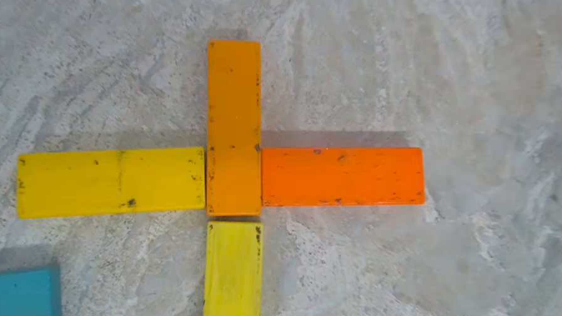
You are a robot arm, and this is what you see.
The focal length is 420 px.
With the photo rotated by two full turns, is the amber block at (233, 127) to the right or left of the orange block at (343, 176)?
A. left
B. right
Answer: A
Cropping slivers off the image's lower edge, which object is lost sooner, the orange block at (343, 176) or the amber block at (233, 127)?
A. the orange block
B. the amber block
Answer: A
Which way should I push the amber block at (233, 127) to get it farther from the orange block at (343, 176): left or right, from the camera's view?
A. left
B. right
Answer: A
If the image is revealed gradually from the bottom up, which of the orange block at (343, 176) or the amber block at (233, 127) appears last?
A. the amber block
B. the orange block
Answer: A
